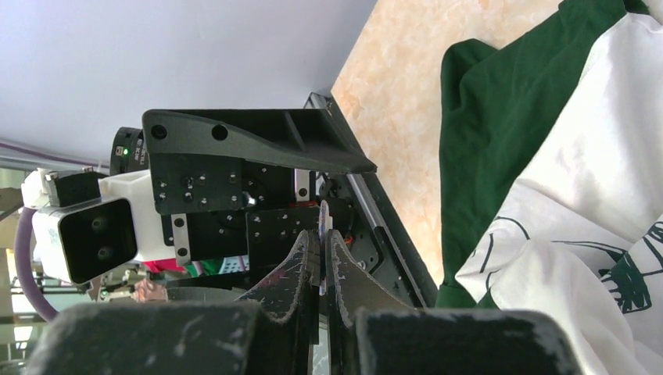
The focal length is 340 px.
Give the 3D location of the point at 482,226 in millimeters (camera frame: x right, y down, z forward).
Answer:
(149, 36, 334)

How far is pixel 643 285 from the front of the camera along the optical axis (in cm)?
18.5

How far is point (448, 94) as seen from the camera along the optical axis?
0.353m

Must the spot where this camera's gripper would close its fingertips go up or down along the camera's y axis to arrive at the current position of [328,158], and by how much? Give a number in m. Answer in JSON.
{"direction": "up", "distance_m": 0.035}

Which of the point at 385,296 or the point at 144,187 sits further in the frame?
the point at 144,187

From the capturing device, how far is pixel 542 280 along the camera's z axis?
0.162 m

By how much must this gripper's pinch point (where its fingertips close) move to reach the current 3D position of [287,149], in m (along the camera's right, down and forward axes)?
(-0.017, -0.039, 0.010)

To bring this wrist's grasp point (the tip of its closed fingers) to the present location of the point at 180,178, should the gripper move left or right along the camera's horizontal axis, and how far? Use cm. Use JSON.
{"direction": "left", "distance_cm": 8.2}

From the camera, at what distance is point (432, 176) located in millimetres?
402

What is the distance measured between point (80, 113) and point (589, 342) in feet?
2.478

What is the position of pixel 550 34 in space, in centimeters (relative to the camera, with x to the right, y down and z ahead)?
(18.1, -12.9, 27.7)

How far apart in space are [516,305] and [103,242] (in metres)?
0.225

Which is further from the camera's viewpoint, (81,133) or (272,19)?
(81,133)

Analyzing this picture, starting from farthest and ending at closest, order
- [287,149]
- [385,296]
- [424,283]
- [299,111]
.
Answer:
[424,283] > [299,111] > [287,149] > [385,296]

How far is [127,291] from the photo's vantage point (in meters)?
3.183

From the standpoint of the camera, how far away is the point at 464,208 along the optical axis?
35.0cm

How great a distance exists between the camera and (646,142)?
0.739 feet

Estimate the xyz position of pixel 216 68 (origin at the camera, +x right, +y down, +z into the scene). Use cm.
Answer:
(-21.0, -22.2, 61.5)

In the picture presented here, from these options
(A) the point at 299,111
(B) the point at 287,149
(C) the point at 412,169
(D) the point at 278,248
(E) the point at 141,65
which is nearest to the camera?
(B) the point at 287,149

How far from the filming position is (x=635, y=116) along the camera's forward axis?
0.227m

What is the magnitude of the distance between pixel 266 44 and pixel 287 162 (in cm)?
52.8

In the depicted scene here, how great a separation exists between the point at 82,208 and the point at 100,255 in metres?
0.028

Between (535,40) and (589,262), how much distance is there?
190 mm

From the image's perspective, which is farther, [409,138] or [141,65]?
[141,65]

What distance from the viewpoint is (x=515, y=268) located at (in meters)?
0.173

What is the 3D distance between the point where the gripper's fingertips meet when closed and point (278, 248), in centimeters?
8.1

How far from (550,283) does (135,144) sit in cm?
28.1
